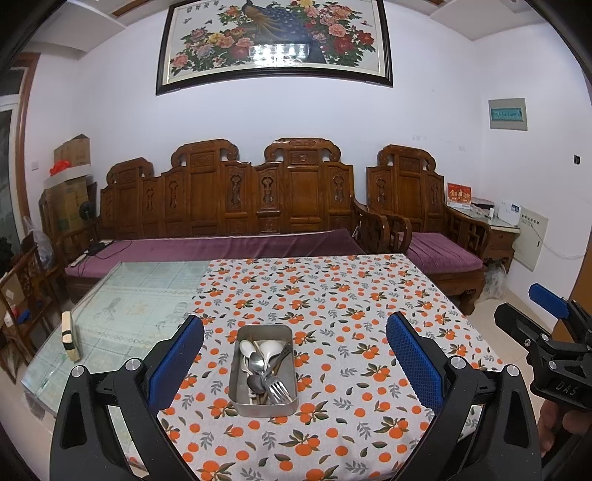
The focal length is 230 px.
Query: Compare the depth of point (337,238) and point (329,340); which is closer to the camera?
Result: point (329,340)
Query: Depth-wise, how much farther is point (399,96) than point (319,260) in m?
Result: 0.40
Query: Find the distance between point (443,82) and the camera. (Unit: m)
Result: 1.23
Query: Checking: how far is point (427,236) from my camera right now in m?
Result: 1.45
Query: distance from camera to point (367,167) in m?
Result: 1.52
Query: How far are point (337,238) and point (367,167) from each other in m?
Result: 0.59
Query: So how far is point (319,260) from point (427,236) in m?
Result: 1.02
